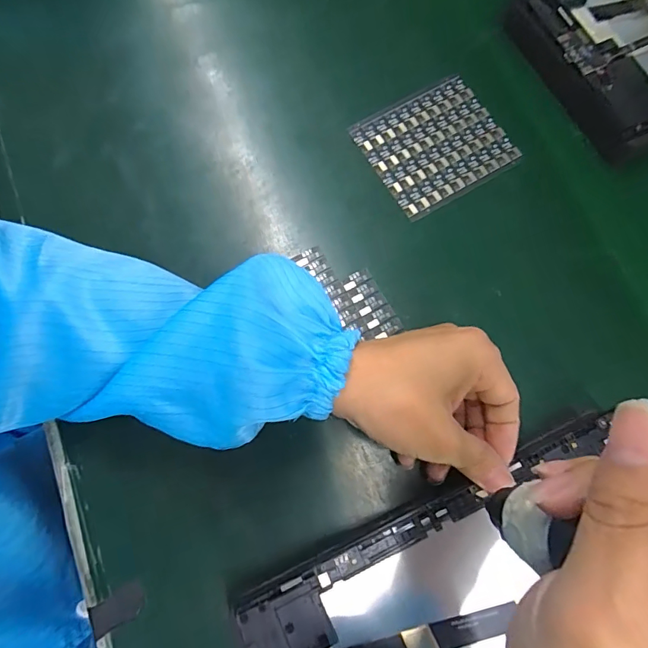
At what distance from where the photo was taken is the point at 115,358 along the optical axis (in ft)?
0.698

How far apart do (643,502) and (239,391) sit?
0.474ft

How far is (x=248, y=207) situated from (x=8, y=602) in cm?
26.7

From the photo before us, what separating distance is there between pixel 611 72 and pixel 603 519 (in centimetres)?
33.9

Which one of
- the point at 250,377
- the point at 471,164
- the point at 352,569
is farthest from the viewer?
the point at 471,164

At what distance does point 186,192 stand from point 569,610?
305 millimetres

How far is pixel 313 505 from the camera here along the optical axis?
0.862 feet

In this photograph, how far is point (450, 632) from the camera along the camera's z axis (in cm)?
22.5

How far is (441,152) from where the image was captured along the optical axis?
32.1 cm

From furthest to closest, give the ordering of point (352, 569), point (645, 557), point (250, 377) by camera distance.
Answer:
point (352, 569) > point (250, 377) > point (645, 557)

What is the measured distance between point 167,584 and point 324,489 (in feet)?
0.344

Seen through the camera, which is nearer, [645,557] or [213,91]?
[645,557]

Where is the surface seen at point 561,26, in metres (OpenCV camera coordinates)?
(0.178, -0.223, 0.330)

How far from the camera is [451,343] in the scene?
221 mm

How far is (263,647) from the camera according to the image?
0.221 metres

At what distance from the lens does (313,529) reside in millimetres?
259

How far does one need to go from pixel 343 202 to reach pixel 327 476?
0.607 ft

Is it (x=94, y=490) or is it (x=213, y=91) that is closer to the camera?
(x=94, y=490)

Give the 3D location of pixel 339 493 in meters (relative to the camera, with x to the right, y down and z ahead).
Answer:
(0.009, 0.102, 0.264)

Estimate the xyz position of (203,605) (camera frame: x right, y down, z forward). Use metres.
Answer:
(-0.069, 0.160, 0.250)

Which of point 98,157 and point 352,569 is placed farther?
point 98,157

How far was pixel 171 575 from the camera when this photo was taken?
0.255 metres

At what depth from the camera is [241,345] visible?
194 mm
